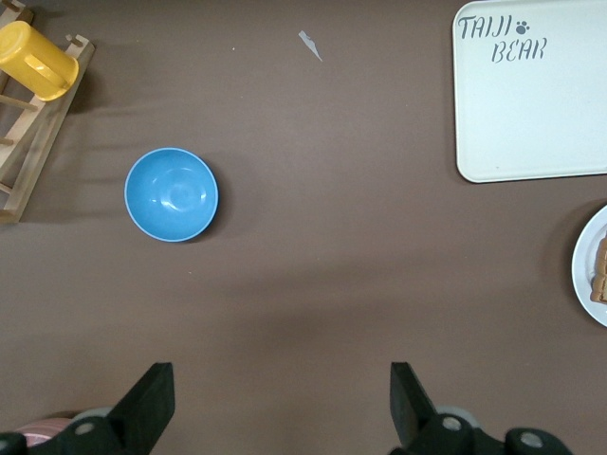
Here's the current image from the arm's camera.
point (127, 365) camera depth (millimetres)	602
point (204, 80) distance from lens (millimetres)	556
point-to-point distance point (384, 280)–point (127, 365) (millimetres)	444
spatial distance point (175, 379) to point (204, 80) (millimetres)	481
point (384, 280) camera depth (millimetres)	584
point (485, 221)–point (495, 202) distance (millimetres)	33
